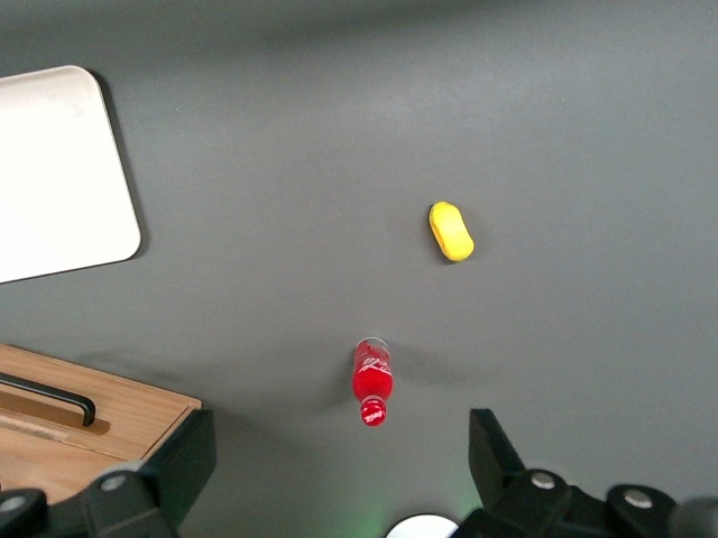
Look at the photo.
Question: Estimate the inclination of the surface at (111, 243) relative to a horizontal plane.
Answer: 1°

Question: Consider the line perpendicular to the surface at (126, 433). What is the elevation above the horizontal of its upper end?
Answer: 0°

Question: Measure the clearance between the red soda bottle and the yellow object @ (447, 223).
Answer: 15.5 centimeters

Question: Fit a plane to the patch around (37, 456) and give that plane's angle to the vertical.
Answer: 53°

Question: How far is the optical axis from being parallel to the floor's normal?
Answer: 10°

